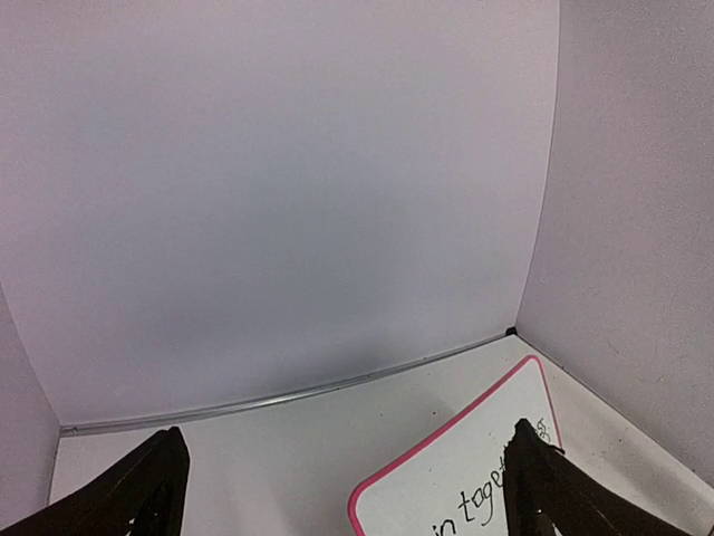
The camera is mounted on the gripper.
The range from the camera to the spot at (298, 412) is 69.3 cm.
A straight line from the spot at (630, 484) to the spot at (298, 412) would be 66.0 cm long.
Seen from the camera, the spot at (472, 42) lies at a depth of 62.8 cm.
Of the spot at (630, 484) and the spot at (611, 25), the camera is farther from the spot at (611, 25).
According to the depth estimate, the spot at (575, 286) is 80.6 cm from the camera.
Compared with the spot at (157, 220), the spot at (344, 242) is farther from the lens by 14.6 cm.
